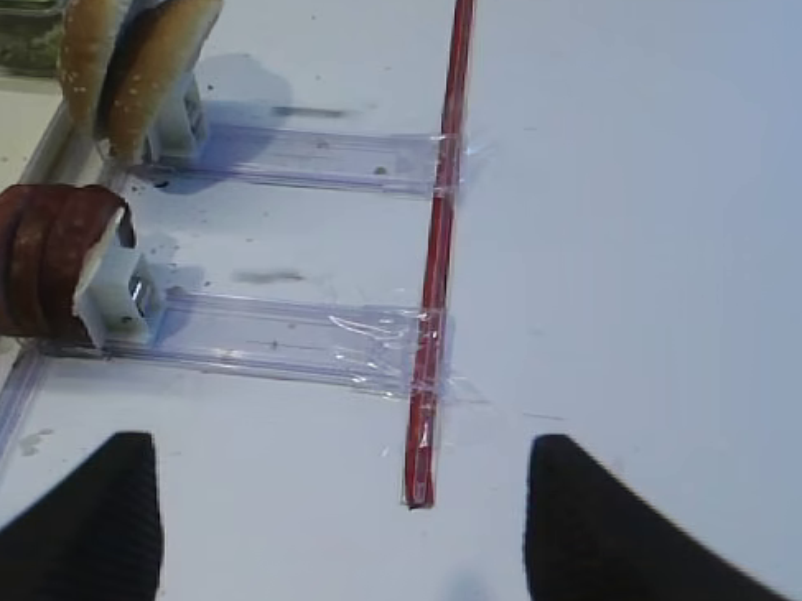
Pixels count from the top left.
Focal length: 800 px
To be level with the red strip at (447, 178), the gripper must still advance 28.6 centimeters.
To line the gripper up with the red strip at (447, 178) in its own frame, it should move 5.3 centimeters right and 2.8 centimeters down.
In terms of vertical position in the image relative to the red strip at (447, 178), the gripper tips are further down.
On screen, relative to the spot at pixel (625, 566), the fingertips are higher.
